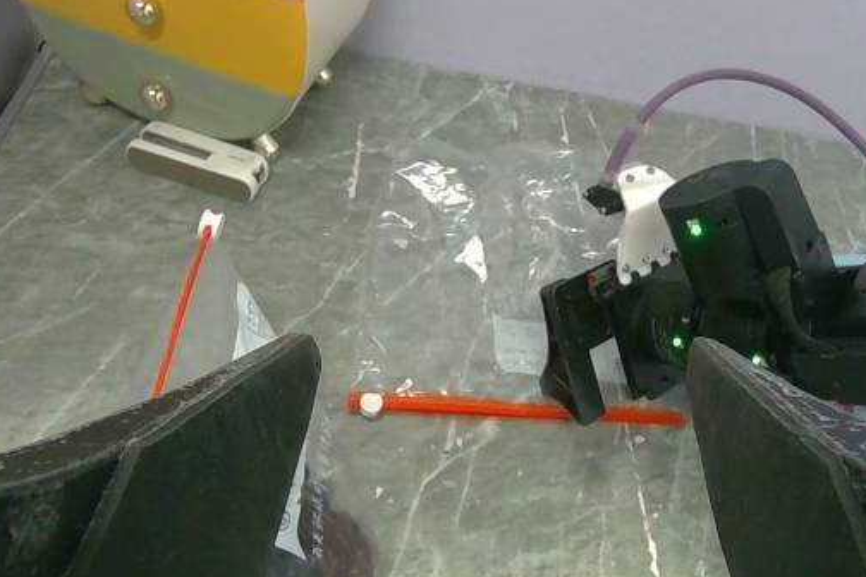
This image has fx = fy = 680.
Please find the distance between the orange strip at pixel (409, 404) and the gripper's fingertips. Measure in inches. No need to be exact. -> 14 inches
